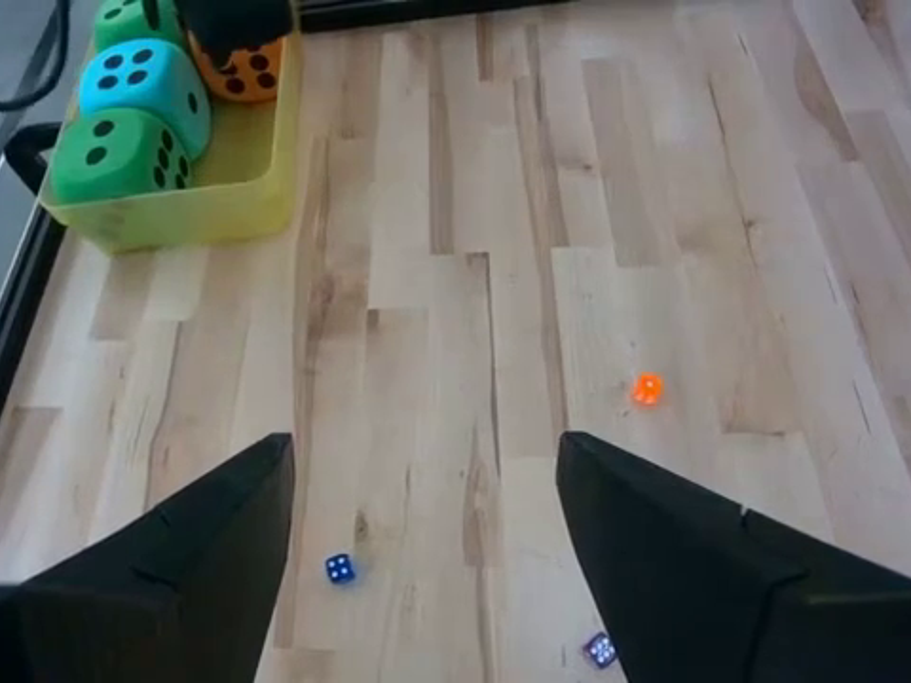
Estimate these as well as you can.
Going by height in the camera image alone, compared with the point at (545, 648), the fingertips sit higher.
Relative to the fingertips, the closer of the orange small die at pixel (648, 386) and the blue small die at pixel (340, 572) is the blue small die.
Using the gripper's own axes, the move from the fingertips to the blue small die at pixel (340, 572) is 2.9 cm left, 18.3 cm down and 18.7 cm forward.
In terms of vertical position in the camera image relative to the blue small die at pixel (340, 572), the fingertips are further up.
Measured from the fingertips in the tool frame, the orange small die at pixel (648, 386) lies 15.5 cm right, 9.4 cm down and 24.5 cm forward.
